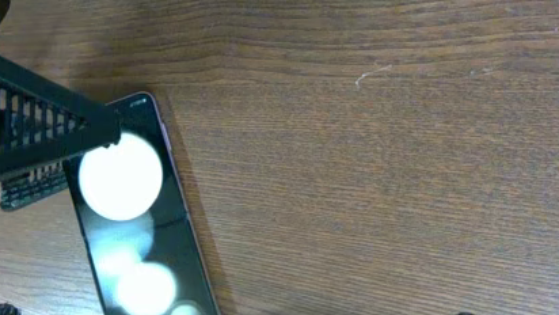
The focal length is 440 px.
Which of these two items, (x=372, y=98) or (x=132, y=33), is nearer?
(x=372, y=98)

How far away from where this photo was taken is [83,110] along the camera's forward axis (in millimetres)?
196

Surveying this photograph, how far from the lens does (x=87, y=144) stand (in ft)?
0.64

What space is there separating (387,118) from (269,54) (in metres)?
0.07

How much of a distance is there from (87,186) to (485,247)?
0.767 feet

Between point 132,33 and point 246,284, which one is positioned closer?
point 246,284

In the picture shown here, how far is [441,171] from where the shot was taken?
0.22 metres

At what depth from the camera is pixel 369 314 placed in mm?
233

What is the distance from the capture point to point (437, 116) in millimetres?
219

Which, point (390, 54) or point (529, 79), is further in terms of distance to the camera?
point (390, 54)

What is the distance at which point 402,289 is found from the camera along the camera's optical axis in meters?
0.23

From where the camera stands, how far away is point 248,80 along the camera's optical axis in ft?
0.84

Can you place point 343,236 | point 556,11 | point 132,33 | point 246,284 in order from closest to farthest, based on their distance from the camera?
point 556,11
point 343,236
point 246,284
point 132,33

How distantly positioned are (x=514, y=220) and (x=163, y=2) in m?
0.23

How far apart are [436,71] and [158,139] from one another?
0.16m

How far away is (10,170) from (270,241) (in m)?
0.14

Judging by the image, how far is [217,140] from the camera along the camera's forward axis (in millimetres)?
266

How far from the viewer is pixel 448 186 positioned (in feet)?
0.71

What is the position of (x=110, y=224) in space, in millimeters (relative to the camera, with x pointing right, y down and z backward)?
(-113, 45, -285)

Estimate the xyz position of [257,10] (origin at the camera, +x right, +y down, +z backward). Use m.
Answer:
(-0.013, -0.084, -0.255)

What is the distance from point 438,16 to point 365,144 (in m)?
0.07

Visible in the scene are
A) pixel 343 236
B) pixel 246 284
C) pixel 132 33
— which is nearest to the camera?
pixel 343 236

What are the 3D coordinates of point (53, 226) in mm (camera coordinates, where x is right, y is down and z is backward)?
(-175, 53, -323)
